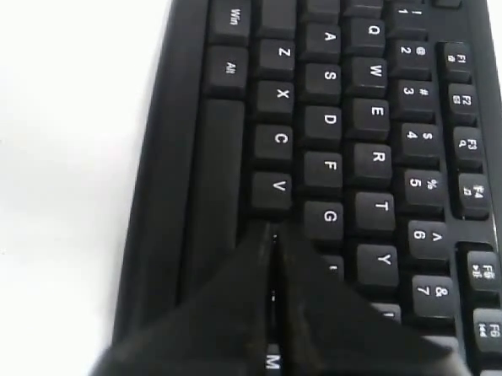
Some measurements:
Relative to where the gripper currently aims, the keyboard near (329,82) lies 2 cm right and 4 cm up.
The along-axis distance from the fingertips to the keyboard works out to 7 cm.
